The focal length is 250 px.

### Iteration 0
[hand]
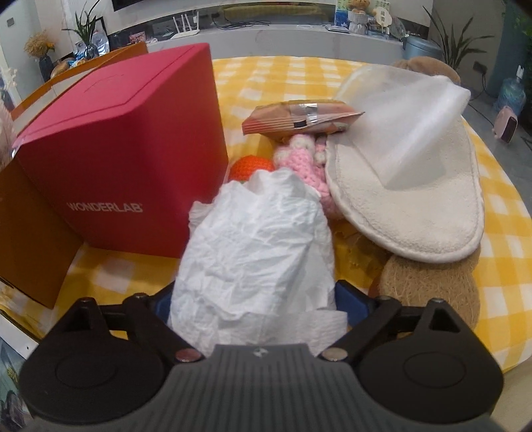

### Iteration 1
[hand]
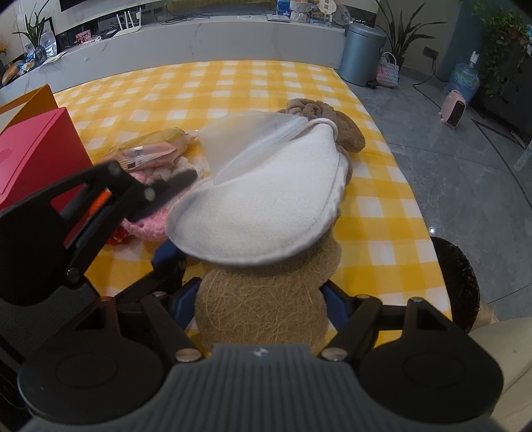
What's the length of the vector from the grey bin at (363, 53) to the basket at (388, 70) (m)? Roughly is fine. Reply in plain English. 0.3 meters or so.
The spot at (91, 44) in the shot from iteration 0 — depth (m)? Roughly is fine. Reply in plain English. The spot at (91, 44) in the shot from iteration 0 sits about 1.3 meters away.
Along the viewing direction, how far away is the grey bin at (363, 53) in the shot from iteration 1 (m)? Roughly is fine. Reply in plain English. Somewhere near 1.1 meters.
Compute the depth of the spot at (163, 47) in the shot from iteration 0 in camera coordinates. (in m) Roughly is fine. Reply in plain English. About 1.3 meters.
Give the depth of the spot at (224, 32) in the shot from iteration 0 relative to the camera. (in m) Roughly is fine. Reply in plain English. 1.2 meters or so.
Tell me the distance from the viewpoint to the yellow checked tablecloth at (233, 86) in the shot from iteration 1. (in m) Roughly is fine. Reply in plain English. The camera is 0.4 meters from the yellow checked tablecloth at (233, 86) in the shot from iteration 1.
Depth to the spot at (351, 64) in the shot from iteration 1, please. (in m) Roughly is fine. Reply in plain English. Close to 1.2 meters.
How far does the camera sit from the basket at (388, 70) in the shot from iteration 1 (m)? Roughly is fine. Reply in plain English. Maybe 1.3 meters.
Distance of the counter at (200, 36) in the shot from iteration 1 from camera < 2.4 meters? Yes.
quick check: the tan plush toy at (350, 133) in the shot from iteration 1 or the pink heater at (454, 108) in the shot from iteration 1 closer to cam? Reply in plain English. It looks like the tan plush toy is nearer.
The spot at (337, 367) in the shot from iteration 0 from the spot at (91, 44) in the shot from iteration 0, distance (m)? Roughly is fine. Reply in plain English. It's about 2.4 meters.
